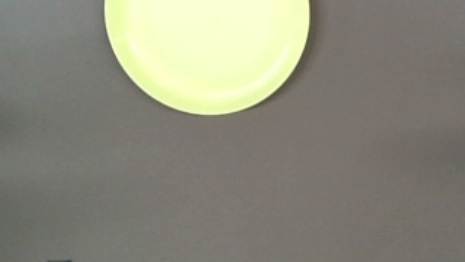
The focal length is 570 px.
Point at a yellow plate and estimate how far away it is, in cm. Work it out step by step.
Location: (206, 9)
Opposite edges: (105, 12), (309, 12)
Apparent size = 309 - 105 = 204 px
Real size ≈ 18.6 cm
Distance from the camera = focal length * real size / apparent size = 570 * 18.6 / 204 = 52.0 cm
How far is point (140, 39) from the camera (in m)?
0.531
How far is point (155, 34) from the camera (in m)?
0.531
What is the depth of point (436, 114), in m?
0.537
